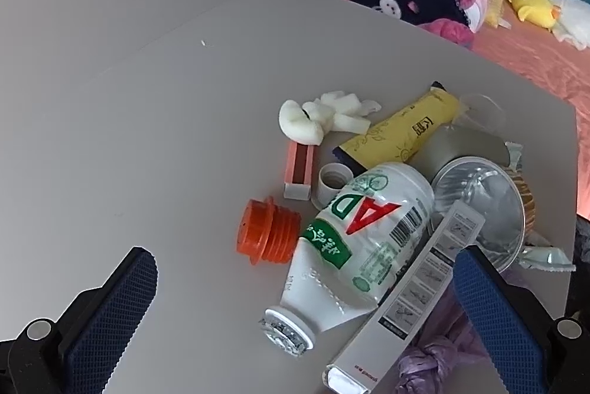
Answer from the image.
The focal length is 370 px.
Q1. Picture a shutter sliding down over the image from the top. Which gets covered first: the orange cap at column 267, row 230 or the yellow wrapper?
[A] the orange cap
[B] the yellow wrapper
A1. B

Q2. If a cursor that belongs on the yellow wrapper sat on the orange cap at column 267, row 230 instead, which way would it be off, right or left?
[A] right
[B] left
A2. B

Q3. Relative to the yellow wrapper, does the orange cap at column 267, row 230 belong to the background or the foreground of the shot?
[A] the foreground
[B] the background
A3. A

